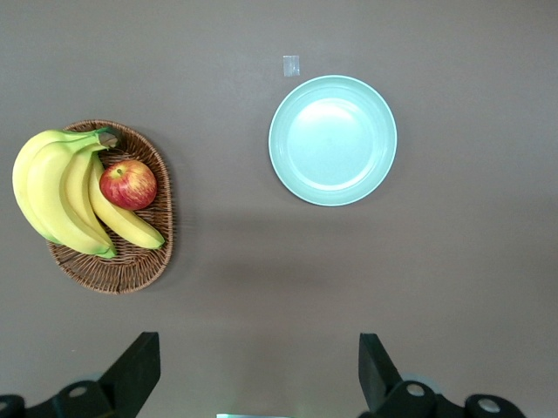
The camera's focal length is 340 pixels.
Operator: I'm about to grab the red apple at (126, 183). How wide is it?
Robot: 7.8 centimetres
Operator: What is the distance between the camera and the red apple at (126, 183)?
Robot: 48.3 centimetres
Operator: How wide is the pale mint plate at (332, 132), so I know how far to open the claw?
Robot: 19.7 centimetres
